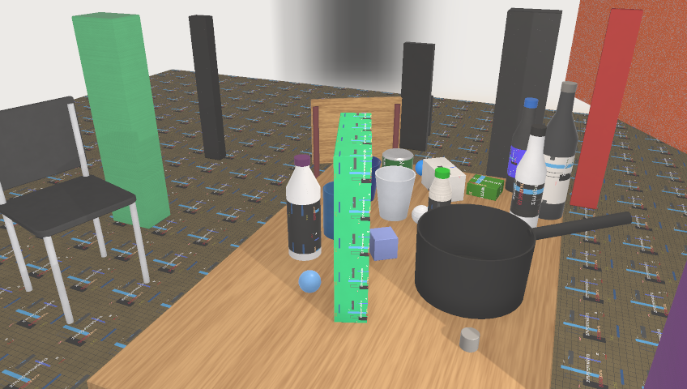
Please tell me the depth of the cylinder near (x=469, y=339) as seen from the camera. The estimated depth of the cylinder near (x=469, y=339) from the camera is 0.790 m.
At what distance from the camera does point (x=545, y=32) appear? The photo places point (x=545, y=32) at a depth of 2.659 m.
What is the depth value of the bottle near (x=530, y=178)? From where the picture was taken, the bottle near (x=530, y=178) is about 1.073 m away.
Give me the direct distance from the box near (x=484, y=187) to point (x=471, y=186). The estimated distance from point (x=471, y=186) to the box near (x=484, y=187) is 0.032 m.
